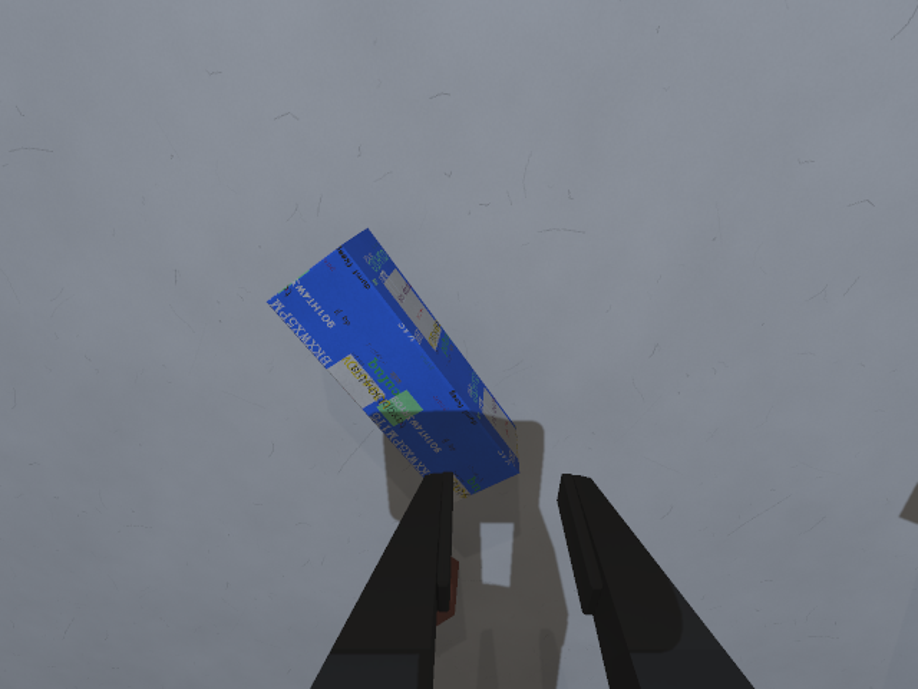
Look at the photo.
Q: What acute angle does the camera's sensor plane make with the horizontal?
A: 26°
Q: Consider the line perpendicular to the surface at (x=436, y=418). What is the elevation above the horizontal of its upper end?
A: 90°
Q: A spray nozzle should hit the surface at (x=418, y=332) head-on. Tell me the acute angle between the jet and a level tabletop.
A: 1°
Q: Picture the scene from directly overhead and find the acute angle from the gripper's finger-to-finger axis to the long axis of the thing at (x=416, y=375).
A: 55°
